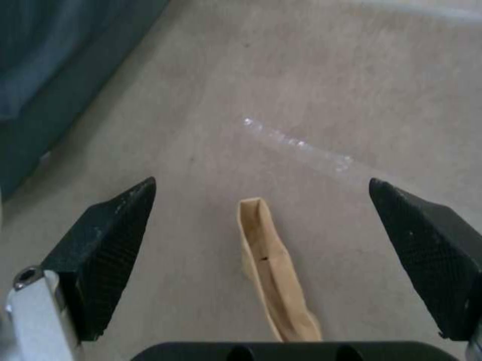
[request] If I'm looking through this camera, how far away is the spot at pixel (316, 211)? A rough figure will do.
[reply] 52 cm.
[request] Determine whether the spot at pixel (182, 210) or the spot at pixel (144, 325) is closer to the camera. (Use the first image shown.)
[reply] The spot at pixel (144, 325).
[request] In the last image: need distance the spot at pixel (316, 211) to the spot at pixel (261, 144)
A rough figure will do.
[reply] 19 cm.
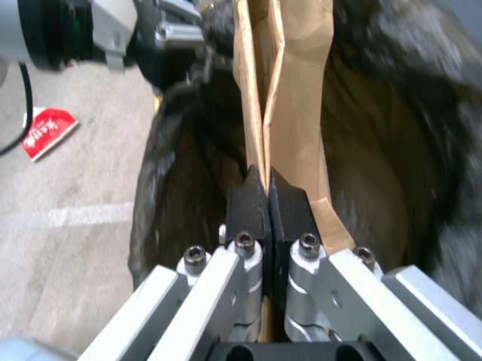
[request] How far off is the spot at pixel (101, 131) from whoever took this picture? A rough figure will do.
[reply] 86 cm.
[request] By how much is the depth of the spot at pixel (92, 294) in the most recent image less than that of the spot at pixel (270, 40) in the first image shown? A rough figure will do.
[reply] 23 cm.
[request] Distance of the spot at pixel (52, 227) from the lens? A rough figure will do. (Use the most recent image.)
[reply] 69 cm.
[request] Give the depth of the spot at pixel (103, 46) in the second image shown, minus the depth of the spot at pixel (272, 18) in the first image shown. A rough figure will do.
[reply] -56 cm.
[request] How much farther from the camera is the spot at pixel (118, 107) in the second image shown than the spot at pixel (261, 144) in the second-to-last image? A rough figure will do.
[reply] 30 cm.
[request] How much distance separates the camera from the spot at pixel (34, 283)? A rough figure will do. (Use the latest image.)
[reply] 62 cm.
